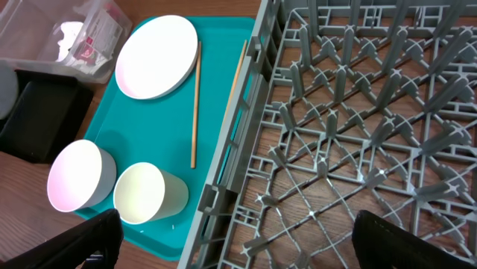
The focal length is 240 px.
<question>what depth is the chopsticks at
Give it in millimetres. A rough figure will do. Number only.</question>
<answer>415</answer>
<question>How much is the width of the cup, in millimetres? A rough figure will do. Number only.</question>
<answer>96</answer>
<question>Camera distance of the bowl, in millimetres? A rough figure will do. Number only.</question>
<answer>434</answer>
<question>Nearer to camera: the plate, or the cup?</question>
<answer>cup</answer>
